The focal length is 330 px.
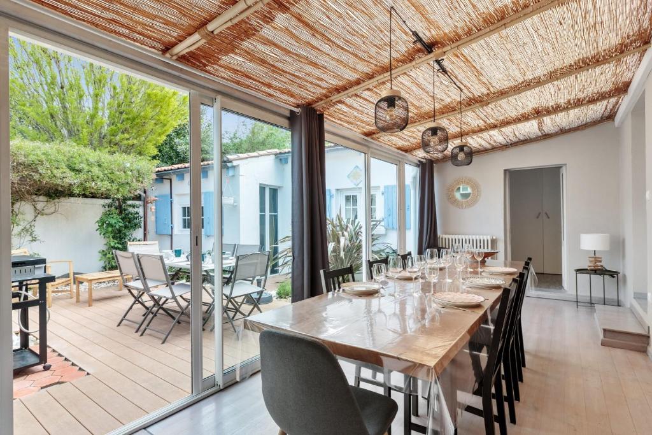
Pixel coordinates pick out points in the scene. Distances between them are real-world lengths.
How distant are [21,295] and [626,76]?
598 cm

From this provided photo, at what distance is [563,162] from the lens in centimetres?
551

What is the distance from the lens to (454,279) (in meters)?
2.54

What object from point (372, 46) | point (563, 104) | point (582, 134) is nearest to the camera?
point (372, 46)

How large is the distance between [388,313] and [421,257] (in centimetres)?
119

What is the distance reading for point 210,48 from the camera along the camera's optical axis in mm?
2113

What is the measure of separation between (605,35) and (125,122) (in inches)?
275

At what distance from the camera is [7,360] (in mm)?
1552

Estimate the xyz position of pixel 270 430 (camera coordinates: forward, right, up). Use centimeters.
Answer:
(203, -34, -130)

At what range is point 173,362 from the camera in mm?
3025

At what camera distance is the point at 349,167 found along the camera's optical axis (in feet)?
15.4

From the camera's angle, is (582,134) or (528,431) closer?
(528,431)

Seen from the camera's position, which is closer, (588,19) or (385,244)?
(588,19)

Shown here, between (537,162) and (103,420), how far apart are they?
21.7 feet

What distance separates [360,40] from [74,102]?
17.4ft

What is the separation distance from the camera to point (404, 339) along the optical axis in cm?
136

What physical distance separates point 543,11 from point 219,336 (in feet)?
10.9

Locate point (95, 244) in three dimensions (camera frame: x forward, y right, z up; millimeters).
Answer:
(5617, -3897, -452)

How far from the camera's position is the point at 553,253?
24.5 feet

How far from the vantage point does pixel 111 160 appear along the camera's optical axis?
218 inches

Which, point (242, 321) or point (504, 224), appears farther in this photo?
point (504, 224)

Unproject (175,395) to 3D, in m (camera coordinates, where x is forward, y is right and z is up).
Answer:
(2.47, -1.12, -1.32)

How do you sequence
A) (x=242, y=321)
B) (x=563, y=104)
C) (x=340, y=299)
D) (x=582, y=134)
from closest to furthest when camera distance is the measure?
(x=242, y=321)
(x=340, y=299)
(x=563, y=104)
(x=582, y=134)
